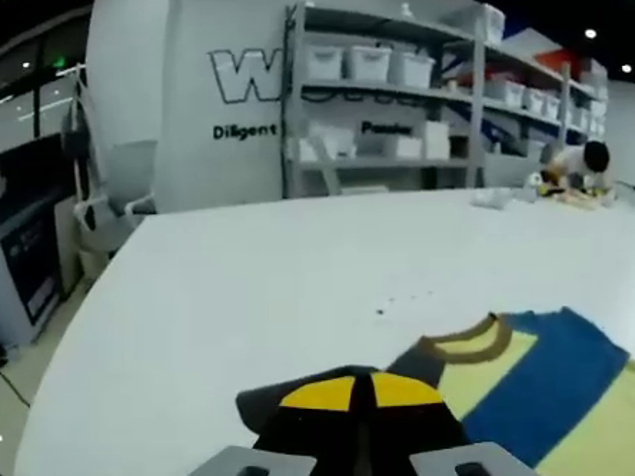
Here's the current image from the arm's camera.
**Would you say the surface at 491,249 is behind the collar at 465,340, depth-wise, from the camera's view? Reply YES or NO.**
YES.

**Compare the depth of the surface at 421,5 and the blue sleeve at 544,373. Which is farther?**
surface at 421,5

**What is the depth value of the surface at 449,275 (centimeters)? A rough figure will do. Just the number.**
48

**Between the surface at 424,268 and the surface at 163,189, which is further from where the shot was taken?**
surface at 163,189

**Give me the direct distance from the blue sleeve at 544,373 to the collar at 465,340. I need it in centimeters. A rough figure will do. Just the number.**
11

